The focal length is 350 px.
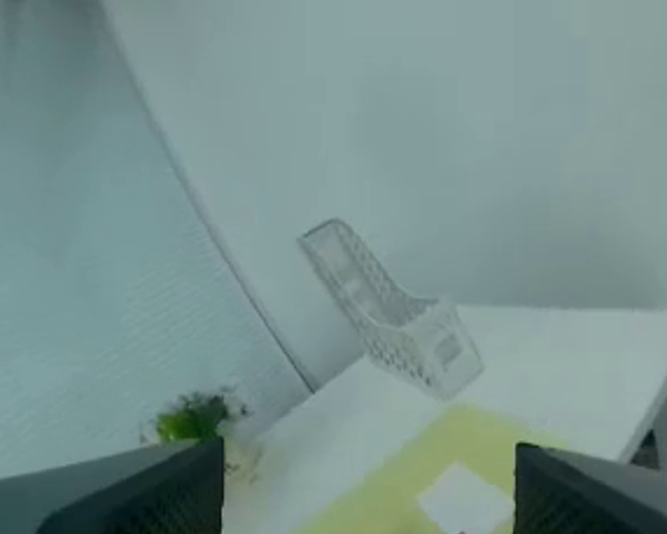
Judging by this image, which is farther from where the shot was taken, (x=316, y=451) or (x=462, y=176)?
(x=462, y=176)

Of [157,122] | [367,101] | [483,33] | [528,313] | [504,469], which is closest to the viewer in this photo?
[504,469]

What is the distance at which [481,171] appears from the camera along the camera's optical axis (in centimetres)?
77.7

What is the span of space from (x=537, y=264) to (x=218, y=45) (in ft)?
4.09

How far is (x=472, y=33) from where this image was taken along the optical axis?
65.3cm

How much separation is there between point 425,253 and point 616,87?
0.62 m

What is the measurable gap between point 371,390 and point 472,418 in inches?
11.57

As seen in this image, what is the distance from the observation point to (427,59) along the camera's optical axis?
0.74 metres

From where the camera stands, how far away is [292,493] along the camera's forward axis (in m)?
0.47

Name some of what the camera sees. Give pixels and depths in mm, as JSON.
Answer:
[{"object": "file holder", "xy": [388, 308], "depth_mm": 628}]

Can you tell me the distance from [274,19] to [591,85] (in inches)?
35.03

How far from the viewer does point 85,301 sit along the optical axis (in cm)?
84.1

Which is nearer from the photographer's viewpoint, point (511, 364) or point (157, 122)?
point (511, 364)

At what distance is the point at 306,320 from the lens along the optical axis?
3.830 feet

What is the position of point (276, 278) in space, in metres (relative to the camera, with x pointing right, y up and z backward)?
(-0.188, -0.039, -1.151)

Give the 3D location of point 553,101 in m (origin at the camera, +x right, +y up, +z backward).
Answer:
(0.455, 0.349, -0.612)

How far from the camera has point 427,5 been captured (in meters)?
0.68

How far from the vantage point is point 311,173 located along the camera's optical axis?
1097 millimetres
